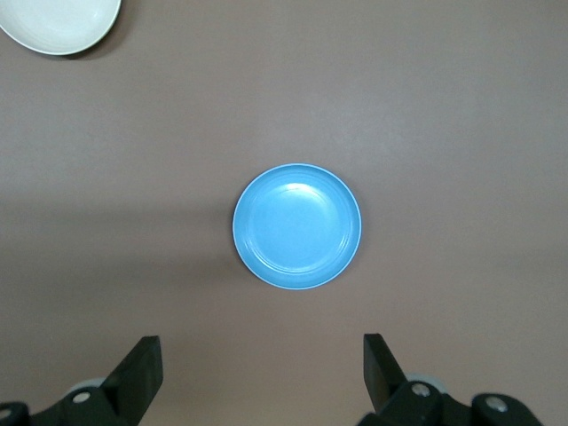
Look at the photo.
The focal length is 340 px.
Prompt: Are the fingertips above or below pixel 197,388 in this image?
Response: In the image, the fingertips are above pixel 197,388.

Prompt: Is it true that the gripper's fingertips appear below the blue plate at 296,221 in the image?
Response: Yes.

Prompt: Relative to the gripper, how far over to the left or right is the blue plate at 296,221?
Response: To line the gripper up with the blue plate at 296,221, it needs to move 1.2 inches to the right.

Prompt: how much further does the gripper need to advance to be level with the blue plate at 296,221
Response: The approach depth from the fingertips to the blue plate at 296,221 is about 15.0 inches.

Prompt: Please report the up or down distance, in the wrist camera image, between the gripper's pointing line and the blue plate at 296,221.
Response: The gripper's vertical error to the blue plate at 296,221, expressed in its own frame, is 0.2 inches up.

